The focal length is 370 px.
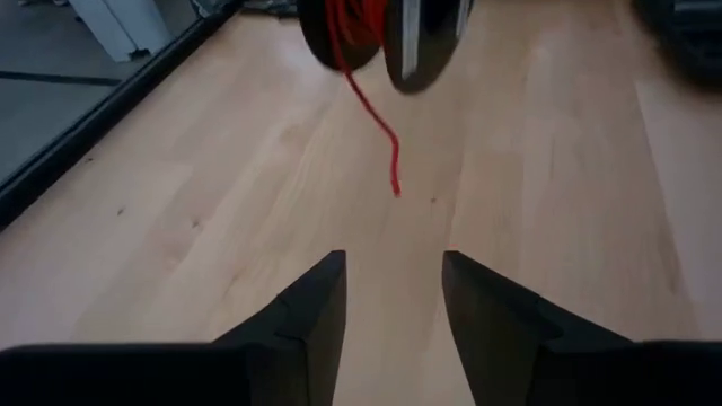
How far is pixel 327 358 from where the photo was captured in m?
0.076

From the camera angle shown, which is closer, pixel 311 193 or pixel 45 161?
pixel 311 193

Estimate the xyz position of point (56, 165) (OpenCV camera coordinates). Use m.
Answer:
(-0.272, -0.036, 0.320)

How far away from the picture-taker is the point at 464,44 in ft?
1.251

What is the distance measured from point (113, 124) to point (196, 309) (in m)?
0.251

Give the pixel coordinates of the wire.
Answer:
(395, 157)

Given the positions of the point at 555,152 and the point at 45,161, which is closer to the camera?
the point at 555,152

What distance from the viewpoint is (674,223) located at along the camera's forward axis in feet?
0.729

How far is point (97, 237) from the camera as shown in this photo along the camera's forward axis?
0.893 ft

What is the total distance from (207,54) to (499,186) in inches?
14.93

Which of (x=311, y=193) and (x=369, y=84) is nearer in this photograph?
(x=311, y=193)

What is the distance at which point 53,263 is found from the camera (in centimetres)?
26.1

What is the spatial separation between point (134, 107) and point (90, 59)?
2469 millimetres

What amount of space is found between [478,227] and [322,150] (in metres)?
0.142

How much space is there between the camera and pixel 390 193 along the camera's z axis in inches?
10.45

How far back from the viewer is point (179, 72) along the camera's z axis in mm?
420

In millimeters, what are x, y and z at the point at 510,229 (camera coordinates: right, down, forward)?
(95, 15, 234)

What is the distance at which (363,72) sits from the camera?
0.371 m
